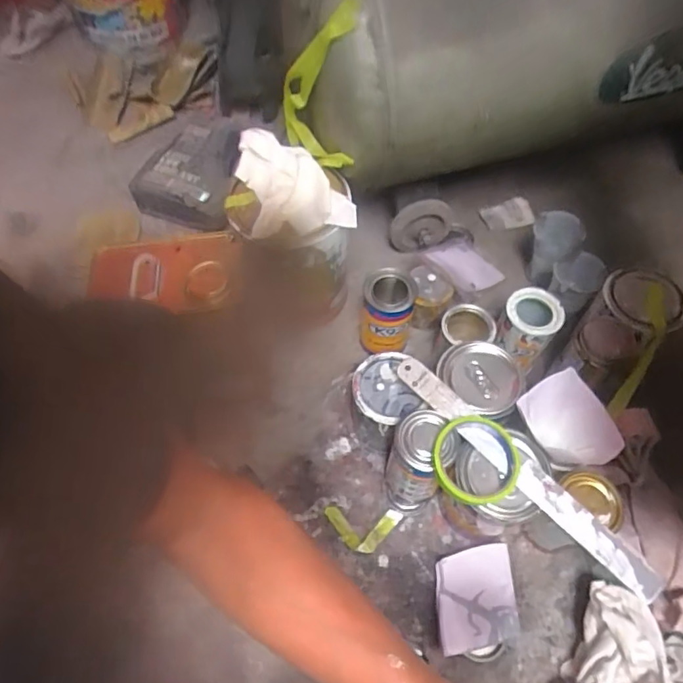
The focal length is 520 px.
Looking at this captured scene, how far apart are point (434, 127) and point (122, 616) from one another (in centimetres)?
69.7

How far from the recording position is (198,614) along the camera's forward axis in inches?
24.16

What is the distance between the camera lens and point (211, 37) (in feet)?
3.854

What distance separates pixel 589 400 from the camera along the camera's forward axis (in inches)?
24.52

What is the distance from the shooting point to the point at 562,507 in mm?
560

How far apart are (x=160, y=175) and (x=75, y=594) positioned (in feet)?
2.151

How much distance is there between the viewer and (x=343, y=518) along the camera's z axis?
68.5 centimetres

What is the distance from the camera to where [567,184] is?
95.1 cm

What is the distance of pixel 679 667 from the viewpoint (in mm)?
579

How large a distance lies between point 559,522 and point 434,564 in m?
0.178

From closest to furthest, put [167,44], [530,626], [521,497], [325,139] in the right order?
[521,497], [530,626], [325,139], [167,44]

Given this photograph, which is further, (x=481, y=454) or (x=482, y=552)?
(x=482, y=552)

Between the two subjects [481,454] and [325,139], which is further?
[325,139]

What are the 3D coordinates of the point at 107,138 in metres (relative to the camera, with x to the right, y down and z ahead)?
(-0.481, -0.417, 1.061)

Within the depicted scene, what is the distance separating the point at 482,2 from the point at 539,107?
149 mm

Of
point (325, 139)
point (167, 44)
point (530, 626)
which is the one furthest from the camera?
point (167, 44)

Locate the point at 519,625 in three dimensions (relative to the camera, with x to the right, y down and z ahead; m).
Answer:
(0.210, 0.334, 0.608)

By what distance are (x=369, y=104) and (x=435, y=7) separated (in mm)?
127

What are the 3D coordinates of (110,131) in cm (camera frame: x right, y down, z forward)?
(-47.8, -43.5, 106.8)

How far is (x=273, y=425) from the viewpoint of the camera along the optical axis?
0.720 m

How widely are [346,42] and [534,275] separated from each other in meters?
0.495

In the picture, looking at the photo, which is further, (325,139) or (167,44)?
(167,44)

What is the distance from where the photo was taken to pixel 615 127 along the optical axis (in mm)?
798
